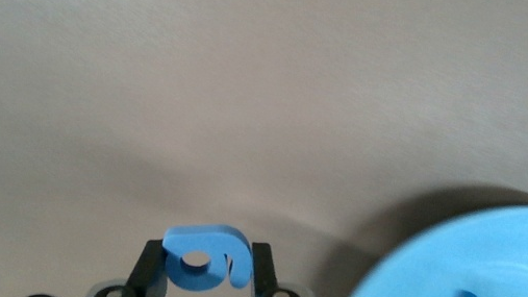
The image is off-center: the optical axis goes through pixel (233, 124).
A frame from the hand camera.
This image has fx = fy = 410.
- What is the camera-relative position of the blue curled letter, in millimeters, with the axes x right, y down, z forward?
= (-4, 43, 149)
